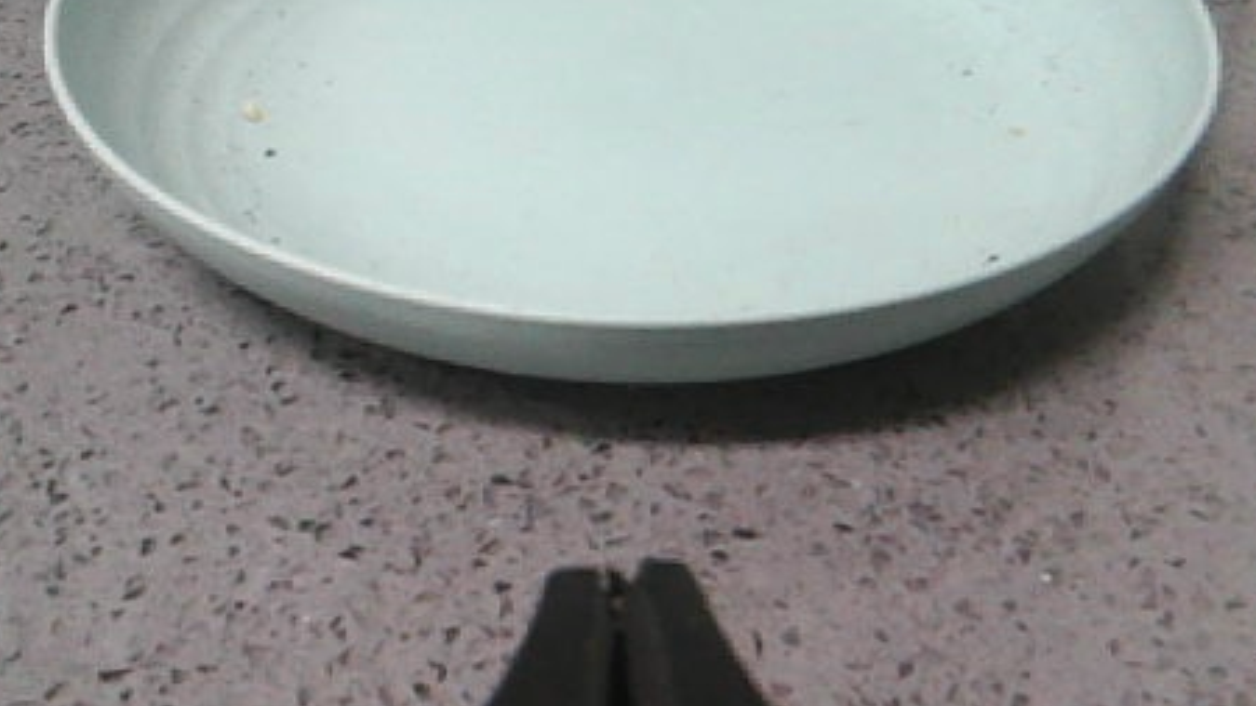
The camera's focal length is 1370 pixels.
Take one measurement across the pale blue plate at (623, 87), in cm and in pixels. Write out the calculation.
True size ≈ 18.0 cm
Edge pixels: (54, 85), (1215, 85)
Size in the image = 1215 - 54 = 1161 px
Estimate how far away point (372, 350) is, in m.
0.21
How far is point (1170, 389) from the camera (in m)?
0.21
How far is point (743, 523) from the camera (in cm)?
18.3
